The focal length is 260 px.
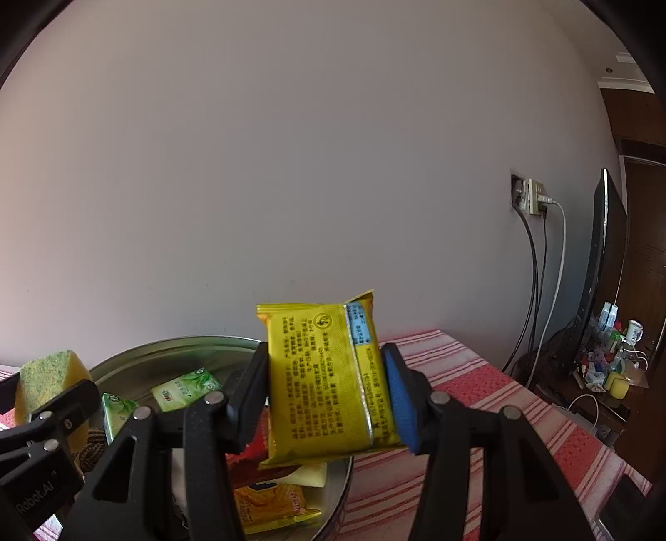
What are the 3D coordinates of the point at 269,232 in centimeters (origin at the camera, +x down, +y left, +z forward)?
(-5.4, 6.4, 27.6)

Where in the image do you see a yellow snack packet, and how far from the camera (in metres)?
[324, 374], 0.100 metres

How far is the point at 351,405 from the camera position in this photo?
3.63 inches

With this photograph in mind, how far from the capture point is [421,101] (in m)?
0.283

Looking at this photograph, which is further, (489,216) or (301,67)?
(489,216)

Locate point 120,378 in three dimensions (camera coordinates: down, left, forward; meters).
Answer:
(0.100, 0.213, 0.186)

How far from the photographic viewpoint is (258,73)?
21.4cm

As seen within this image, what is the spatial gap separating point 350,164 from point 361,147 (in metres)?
0.027

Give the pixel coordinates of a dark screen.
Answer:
(603, 266)

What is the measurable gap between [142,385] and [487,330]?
0.594 m

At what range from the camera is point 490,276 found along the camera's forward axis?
1.369ft

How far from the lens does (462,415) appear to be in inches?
2.54

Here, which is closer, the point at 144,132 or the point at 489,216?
the point at 144,132

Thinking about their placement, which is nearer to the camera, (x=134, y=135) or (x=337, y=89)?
(x=134, y=135)

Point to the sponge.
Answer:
(46, 374)

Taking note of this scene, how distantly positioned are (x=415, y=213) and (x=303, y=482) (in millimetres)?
330

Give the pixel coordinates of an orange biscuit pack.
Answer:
(271, 505)

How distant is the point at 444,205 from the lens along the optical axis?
1.118 feet

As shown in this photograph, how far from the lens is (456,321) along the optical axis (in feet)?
1.358

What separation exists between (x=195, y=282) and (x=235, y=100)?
0.697ft

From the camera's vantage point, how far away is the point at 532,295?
0.338 m
